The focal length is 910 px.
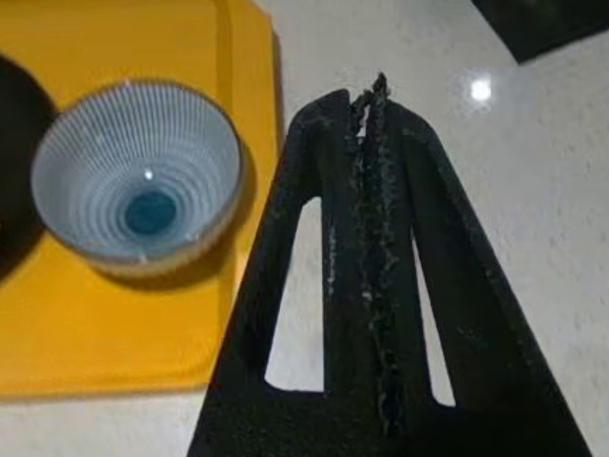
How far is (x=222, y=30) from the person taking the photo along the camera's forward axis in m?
0.61

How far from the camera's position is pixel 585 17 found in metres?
0.61

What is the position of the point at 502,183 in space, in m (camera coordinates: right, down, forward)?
(0.119, -0.028, 0.552)

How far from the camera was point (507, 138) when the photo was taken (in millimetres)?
567

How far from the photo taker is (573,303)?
51.5 centimetres

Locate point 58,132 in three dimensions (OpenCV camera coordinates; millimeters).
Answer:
(-140, -55, 514)

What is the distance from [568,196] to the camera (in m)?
0.55

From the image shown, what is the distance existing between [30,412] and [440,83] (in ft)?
1.05

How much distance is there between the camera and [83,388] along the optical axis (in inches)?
19.43

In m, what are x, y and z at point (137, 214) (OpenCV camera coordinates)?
(-0.099, -0.009, 0.542)

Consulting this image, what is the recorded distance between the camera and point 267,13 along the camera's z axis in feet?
1.93

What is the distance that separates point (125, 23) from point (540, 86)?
28.4 cm

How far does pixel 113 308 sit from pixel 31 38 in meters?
0.22

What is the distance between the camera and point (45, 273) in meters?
0.54

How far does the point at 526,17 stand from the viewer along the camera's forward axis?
24.00 inches
